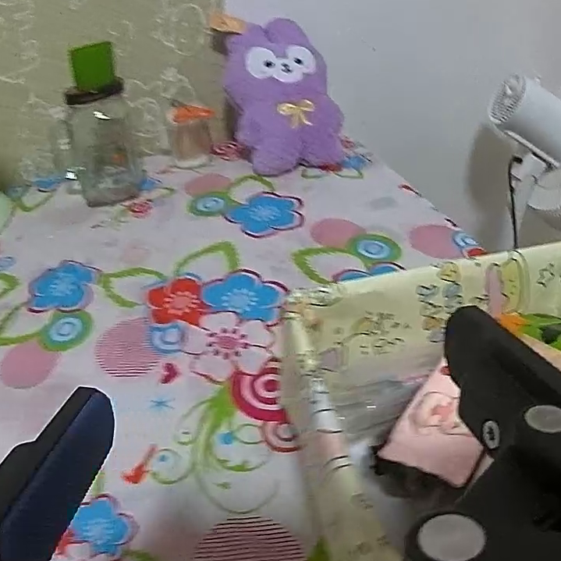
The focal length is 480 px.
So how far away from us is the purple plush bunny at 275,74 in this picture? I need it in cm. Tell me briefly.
About 56.6 centimeters.

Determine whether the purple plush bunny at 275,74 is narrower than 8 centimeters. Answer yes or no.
No

